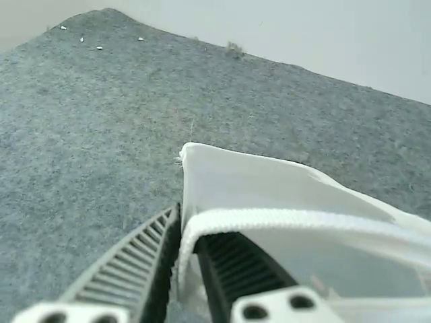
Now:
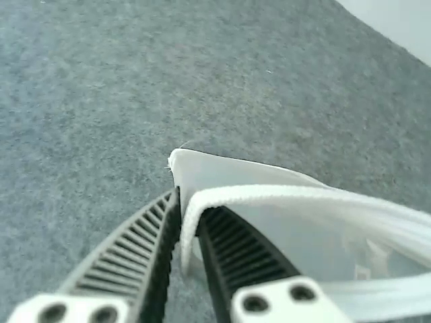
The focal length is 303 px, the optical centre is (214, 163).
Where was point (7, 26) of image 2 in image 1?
[2, 114]
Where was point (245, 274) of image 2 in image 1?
on the gripper
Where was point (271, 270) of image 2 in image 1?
on the gripper
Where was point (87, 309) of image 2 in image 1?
on the gripper
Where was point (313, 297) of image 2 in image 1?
on the gripper
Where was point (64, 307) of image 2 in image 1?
on the gripper
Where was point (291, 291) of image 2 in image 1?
on the gripper
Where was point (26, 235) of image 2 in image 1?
out of view
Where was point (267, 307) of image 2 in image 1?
on the gripper
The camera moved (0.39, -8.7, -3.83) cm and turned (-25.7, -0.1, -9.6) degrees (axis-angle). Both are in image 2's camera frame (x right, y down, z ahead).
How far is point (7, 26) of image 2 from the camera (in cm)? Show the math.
Match in image 1: (2, 114)
Lens distortion: small
Corrected for the turn = (2, 114) rotated by (25.7, 0.1, 9.6) degrees = (-21, -95)
Shift in y = -95 − 26 = -121 px
Pixels from centre = -95 − 163 = -258 px
Depth = (focal length × move down − pixels from centre × move ahead) / shift = (303 × (-8.7) − (-258) × (-3.83)) / (-121) = (-2636.1 − 988.14) / (-121) = -3624.24 / (-121) = 30.0 cm
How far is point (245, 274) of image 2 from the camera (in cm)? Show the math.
Match in image 1: it moves with the camera, so can't triangulate
Depth by eye ≈ 8.6 cm
